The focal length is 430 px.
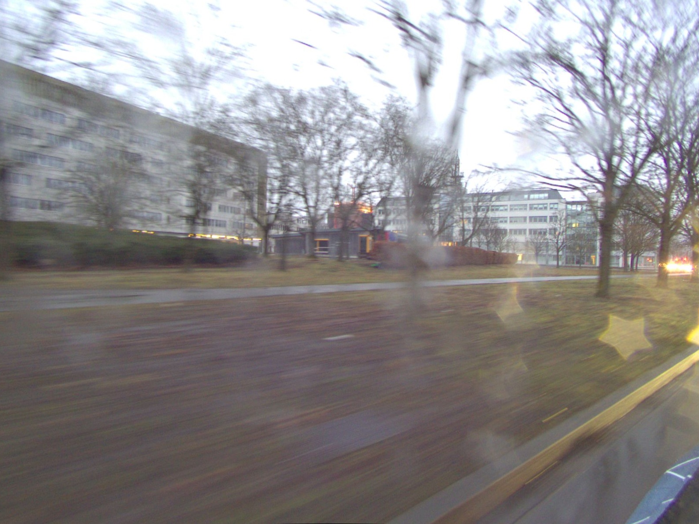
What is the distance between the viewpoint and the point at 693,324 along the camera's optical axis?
9164 millimetres

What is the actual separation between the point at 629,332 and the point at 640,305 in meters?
5.74

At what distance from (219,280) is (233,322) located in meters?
8.44

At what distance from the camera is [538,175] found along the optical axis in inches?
688

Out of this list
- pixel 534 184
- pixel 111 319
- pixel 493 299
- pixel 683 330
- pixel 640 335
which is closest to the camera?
pixel 111 319

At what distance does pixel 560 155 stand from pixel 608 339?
1182 cm

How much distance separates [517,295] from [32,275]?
56.7 ft

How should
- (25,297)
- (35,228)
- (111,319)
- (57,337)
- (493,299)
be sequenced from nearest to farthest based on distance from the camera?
(57,337) → (111,319) → (25,297) → (493,299) → (35,228)

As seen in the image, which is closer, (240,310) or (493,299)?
(240,310)

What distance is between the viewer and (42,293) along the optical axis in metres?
10.6

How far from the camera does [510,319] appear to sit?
28.4 ft

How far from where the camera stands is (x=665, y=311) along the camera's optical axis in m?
11.1

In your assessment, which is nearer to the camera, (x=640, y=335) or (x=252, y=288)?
(x=640, y=335)

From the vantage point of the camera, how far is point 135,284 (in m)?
12.8

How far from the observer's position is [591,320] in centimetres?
903

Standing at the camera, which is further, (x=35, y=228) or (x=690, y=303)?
(x=35, y=228)

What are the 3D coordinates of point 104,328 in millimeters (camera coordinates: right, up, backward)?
(-3768, -985, -6531)

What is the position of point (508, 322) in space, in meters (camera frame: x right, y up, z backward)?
(3.04, -1.11, -8.48)

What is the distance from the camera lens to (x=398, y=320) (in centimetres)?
822

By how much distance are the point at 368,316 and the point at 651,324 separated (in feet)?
18.7

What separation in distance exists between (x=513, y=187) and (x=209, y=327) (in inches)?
584

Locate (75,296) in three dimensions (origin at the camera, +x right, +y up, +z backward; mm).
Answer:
(-6246, -768, -9653)

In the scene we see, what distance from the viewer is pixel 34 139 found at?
12596 millimetres
